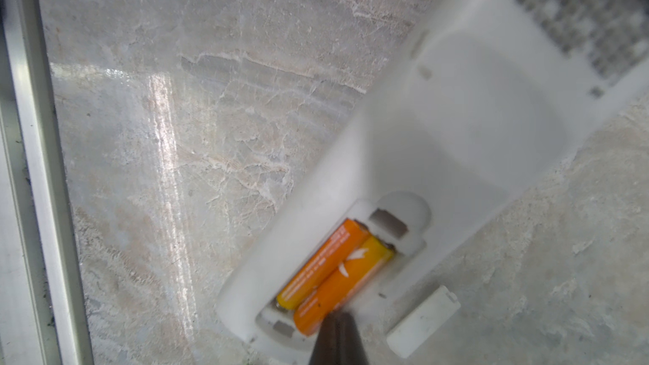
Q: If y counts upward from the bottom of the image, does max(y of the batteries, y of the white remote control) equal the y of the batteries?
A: no
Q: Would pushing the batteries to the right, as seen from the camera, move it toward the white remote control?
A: yes
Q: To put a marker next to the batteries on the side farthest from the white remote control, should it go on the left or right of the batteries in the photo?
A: left
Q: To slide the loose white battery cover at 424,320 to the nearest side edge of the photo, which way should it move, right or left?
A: right
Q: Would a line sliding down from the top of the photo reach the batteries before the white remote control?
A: no
